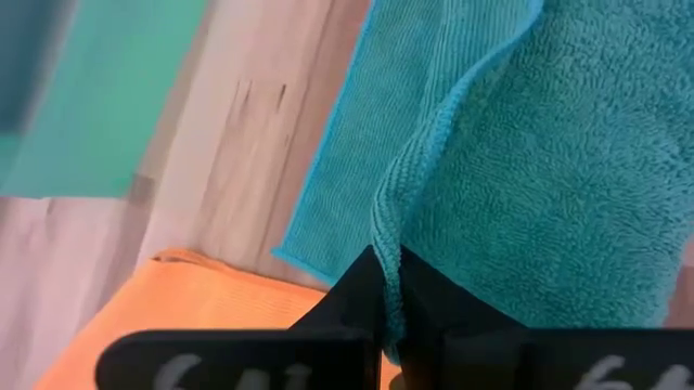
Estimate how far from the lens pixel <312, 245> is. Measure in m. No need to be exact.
0.18 m
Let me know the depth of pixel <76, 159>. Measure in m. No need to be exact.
0.22 m
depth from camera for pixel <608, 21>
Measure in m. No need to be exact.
0.14 m
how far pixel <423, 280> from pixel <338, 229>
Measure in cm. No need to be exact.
10 cm
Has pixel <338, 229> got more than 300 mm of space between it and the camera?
No
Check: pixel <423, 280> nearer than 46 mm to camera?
No
